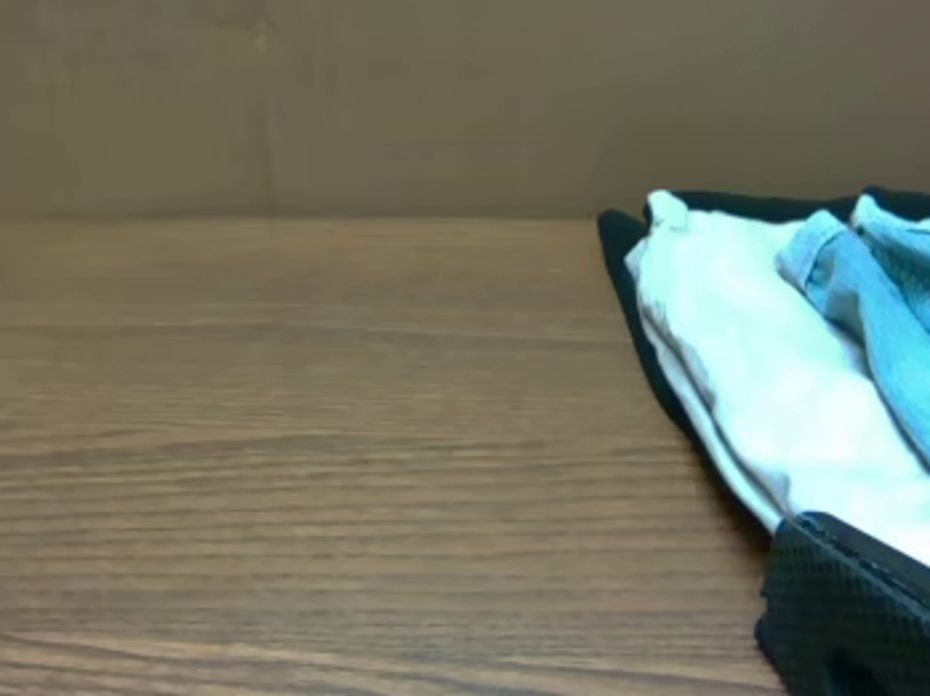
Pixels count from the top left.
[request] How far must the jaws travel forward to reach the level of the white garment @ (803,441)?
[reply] Approx. 0.196 m.
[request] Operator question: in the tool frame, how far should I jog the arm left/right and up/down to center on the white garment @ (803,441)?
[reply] Right: 0.168 m, then down: 0.136 m.
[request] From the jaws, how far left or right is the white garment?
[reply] Right: 0.168 m.
